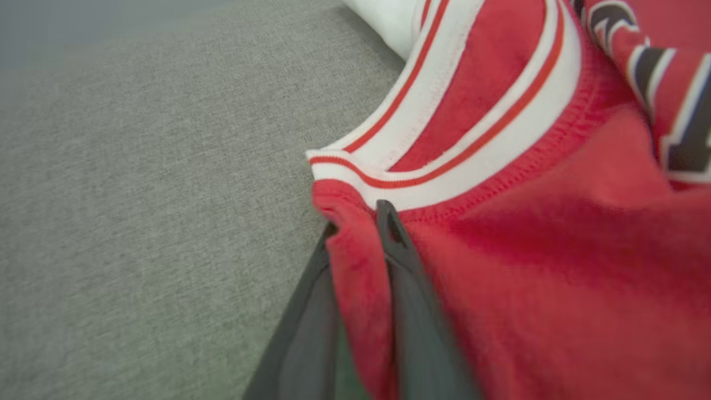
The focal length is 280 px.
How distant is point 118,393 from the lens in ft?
0.254

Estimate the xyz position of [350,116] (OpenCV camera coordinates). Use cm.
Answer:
(-0.2, -3.8, 12.4)

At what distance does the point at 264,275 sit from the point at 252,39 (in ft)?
0.466

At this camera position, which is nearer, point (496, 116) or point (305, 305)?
point (305, 305)

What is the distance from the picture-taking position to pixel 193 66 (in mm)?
149

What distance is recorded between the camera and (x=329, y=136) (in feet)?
0.390

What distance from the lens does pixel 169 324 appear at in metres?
0.086

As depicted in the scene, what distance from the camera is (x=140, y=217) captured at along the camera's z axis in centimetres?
10.4

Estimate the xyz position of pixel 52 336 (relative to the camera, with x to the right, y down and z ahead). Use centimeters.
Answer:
(-9.8, 4.4, 8.4)

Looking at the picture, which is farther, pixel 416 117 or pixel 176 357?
pixel 416 117

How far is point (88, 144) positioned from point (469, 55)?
0.565 ft

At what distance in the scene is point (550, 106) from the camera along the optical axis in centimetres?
9.8

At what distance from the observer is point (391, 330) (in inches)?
2.70

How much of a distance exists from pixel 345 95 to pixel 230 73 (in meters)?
0.065

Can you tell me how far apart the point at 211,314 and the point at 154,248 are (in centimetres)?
3.4

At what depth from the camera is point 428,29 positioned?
0.116 meters

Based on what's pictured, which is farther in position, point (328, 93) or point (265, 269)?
point (328, 93)

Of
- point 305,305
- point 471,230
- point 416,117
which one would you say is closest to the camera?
point 305,305

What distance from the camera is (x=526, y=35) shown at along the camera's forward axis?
4.04 inches

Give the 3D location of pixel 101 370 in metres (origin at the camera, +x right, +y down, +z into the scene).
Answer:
(-0.076, 0.051, 0.080)

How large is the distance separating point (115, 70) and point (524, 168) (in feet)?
0.707

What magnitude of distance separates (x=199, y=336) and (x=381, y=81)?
0.127 metres

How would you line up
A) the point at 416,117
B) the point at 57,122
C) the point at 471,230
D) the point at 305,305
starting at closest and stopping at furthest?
the point at 305,305 → the point at 471,230 → the point at 416,117 → the point at 57,122
